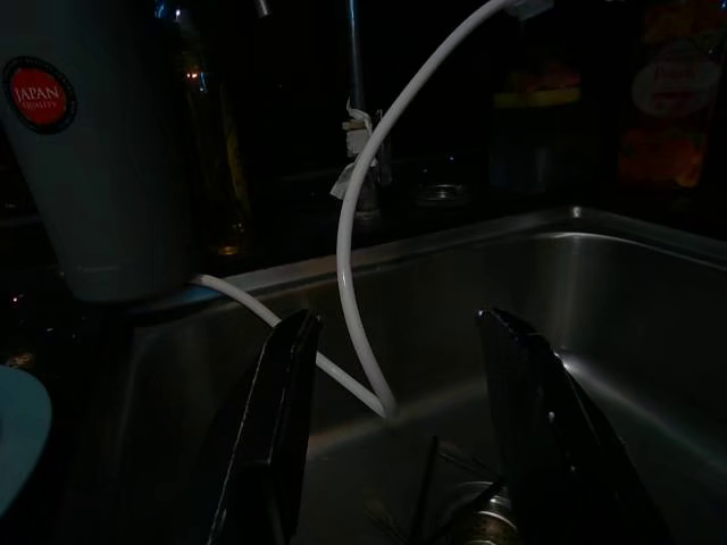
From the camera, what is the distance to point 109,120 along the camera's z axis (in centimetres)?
31.6

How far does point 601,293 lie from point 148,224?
0.462m

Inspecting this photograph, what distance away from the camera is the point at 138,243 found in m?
0.353

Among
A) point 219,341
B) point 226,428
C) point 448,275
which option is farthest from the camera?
point 448,275

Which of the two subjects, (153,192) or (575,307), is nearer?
(153,192)

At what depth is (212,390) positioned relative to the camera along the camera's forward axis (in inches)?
15.89

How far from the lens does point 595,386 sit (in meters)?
0.527

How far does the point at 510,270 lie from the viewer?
1.676ft

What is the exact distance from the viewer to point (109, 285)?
35.7 cm

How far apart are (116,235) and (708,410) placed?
1.794 ft

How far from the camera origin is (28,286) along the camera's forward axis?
0.416 metres

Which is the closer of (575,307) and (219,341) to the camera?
(219,341)

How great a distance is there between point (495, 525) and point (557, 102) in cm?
44.1

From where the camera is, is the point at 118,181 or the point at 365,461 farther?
the point at 365,461

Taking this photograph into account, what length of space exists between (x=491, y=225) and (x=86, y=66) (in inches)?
15.49

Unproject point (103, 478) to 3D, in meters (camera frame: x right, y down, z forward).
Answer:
(-0.139, 0.108, 0.243)

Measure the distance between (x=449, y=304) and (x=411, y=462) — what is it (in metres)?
0.166

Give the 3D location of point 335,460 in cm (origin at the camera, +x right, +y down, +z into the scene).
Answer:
(-3.2, 19.1, 47.2)

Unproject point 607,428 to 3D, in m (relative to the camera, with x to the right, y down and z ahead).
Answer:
(0.036, 0.024, 0.070)

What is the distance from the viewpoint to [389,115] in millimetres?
365

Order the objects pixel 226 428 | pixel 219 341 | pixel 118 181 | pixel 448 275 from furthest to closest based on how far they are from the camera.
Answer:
pixel 448 275, pixel 219 341, pixel 118 181, pixel 226 428

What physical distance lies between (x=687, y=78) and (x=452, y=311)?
34.6 centimetres

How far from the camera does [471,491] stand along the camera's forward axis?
44.0 cm
